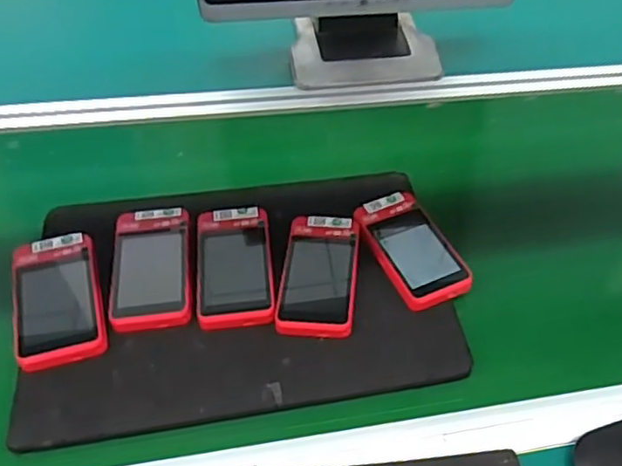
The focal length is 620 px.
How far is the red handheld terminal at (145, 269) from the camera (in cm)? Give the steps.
Edges: (150, 209), (150, 330)
True size: about 10.4 cm
Apparent size = 330 - 209 = 121 px
Depth = focal length * true size / apparent size = 620 * 10.4 / 121 = 53.3 cm
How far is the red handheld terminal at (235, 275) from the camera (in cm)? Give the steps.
Edges: (228, 209), (238, 327)
True size: about 10.3 cm
Apparent size = sqrt((238 - 228)^2 + (327 - 209)^2) = 118 px
Depth = focal length * true size / apparent size = 620 * 10.3 / 118 = 54.1 cm
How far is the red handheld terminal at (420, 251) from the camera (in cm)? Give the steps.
Edges: (378, 198), (447, 301)
True size: about 11.3 cm
Apparent size = sqrt((447 - 378)^2 + (301 - 198)^2) = 124 px
Depth = focal length * true size / apparent size = 620 * 11.3 / 124 = 56.5 cm
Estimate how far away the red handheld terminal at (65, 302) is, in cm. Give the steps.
Edges: (59, 236), (59, 366)
True size: about 10.6 cm
Apparent size = 366 - 236 = 130 px
Depth = focal length * true size / apparent size = 620 * 10.6 / 130 = 50.6 cm
